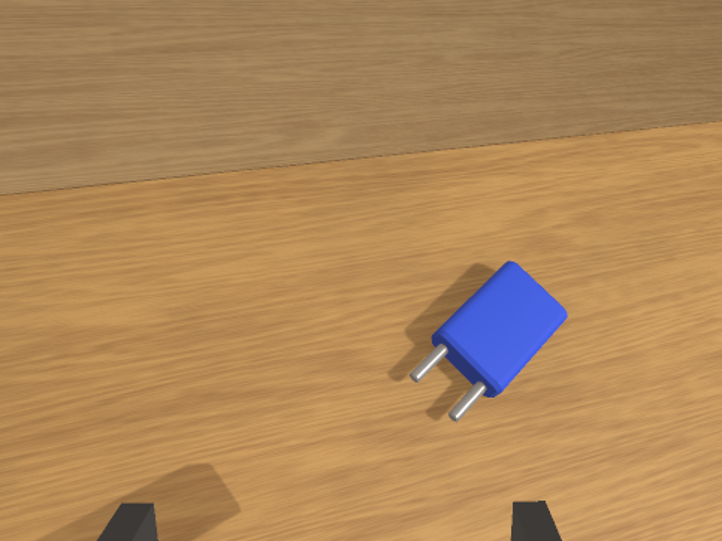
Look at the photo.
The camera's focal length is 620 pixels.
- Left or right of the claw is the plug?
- I'm going with right.
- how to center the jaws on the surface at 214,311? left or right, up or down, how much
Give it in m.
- I'd say 0.048 m to the left and 0.020 m up.
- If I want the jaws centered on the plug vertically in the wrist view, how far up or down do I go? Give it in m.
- The plug is 0.010 m up.
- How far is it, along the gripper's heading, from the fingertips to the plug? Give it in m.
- Close to 0.094 m.
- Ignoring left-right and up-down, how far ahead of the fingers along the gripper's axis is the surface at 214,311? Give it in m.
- Roughly 0.090 m ahead of the tips.
